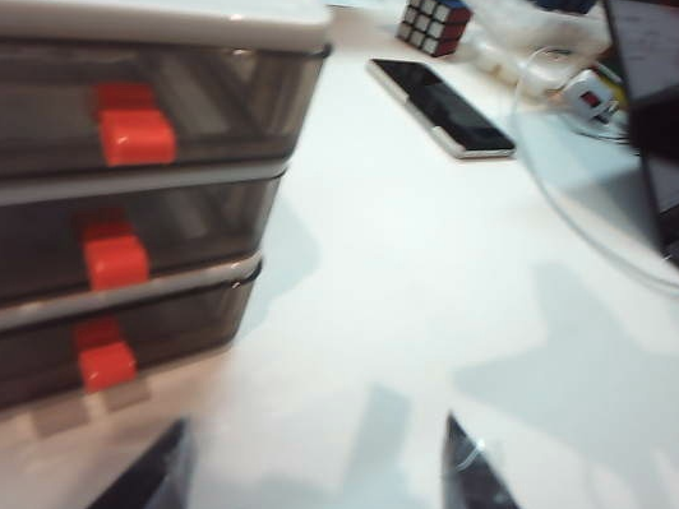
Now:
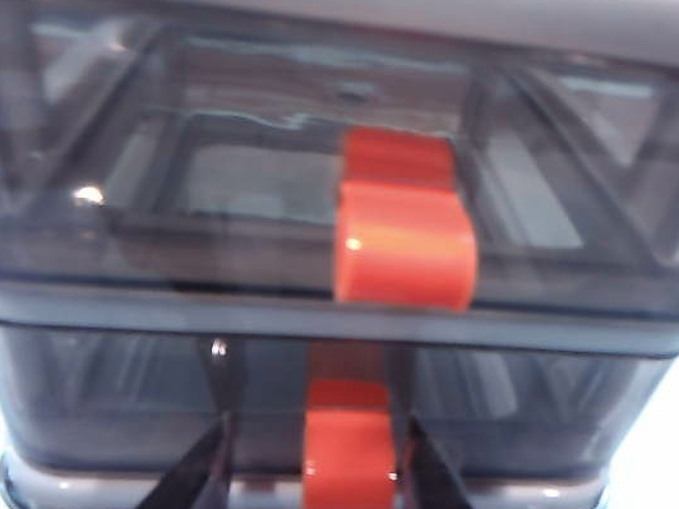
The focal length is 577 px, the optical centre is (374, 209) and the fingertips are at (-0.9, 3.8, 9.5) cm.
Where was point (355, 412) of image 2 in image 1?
[114, 237]
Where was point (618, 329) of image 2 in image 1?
[249, 167]
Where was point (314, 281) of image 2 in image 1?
[82, 164]
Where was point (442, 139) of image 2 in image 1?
[147, 85]
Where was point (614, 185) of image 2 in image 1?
[242, 93]
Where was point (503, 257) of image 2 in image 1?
[186, 141]
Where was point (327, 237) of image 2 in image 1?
[88, 140]
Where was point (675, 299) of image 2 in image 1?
[273, 148]
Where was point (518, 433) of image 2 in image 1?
[210, 235]
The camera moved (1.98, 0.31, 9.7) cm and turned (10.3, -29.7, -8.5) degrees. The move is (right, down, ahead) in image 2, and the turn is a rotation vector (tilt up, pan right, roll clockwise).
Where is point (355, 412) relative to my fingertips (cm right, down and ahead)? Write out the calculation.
In image 1: (114, 237)
Lens distortion: small
With the camera's turn undone = (114, 237) rotated by (-10.3, 29.7, 8.5) degrees = (418, 323)
Parallax in y = 323 - 412 = -89 px
Pixels from centre = 323 - 209 = 114 px
Depth = (focal length * move down - pixels from centre * move ahead) / parallax = (577 * 0.31 - 114 * 9.7) / (-89) = (178.87 - 1105.8) / (-89) = -926.93 / (-89) = 10.4 cm
Right of the camera = (x - centre x) * depth / focal length = (355 - 374) * 10.4 / 577 = -0.3 cm
Down from the camera = (y - centre y) * depth / focal length = (412 - 209) * 10.4 / 577 = 3.7 cm
From the fingertips = (right, down, depth) - fingertips = (-0.3, 3.7, 10.4) - (-0.9, 3.8, 9.5) = (0.6, -0.1, 0.9) cm
Between the fingers? maybe
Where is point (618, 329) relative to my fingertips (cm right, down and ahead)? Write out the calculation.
In image 1: (249, 167)
Lens distortion: small
With the camera's turn undone = (249, 167) rotated by (-10.3, 29.7, 8.5) degrees = (555, 278)
Parallax in x = 555 - 618 = -63 px
Pixels from centre = 555 - 374 = 181 px
Depth = (focal length * move right - pixels from centre * move ahead) / parallax = (577 * 1.98 - 181 * 9.7) / (-63) = (1142.46 - 1755.7) / (-63) = -613.24 / (-63) = 9.7 cm
Right of the camera = (x - centre x) * depth / focal length = (618 - 374) * 9.7 / 577 = 4.1 cm
Down from the camera = (y - centre y) * depth / focal length = (329 - 209) * 9.7 / 577 = 2.0 cm
From the fingertips = (right, down, depth) - fingertips = (4.1, 2.0, 9.7) - (-0.9, 3.8, 9.5) = (5.0, -1.8, 0.2) cm
Between the fingers? no
